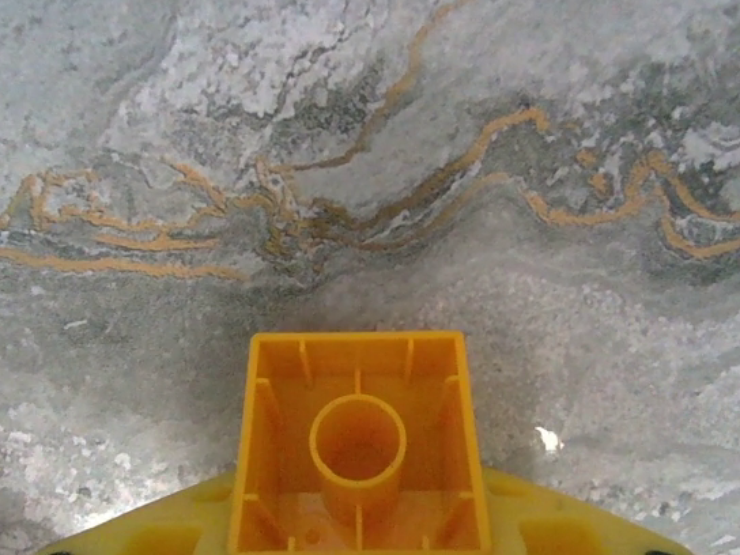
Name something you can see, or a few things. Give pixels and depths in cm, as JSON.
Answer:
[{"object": "orange brick", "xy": [358, 446], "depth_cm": 8.4}]

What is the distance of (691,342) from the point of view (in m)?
0.089

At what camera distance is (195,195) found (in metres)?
0.083

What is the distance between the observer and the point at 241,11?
78 millimetres

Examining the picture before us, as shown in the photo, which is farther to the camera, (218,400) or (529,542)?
(218,400)

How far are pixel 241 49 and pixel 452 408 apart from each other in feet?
0.202

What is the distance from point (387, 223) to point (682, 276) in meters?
0.049

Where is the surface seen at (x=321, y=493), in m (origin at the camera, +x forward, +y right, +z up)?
(0.076, -0.007, -0.031)

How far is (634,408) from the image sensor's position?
3.60 inches

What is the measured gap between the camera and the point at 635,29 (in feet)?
0.261

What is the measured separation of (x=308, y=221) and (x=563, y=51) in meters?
0.046

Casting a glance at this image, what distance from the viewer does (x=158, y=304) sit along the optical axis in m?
0.087

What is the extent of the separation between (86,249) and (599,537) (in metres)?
0.085

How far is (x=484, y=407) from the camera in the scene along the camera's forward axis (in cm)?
9.1

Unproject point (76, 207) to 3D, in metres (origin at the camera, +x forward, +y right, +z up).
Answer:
(0.083, -0.047, 0.011)

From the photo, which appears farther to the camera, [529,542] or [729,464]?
[729,464]

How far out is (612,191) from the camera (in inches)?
3.31
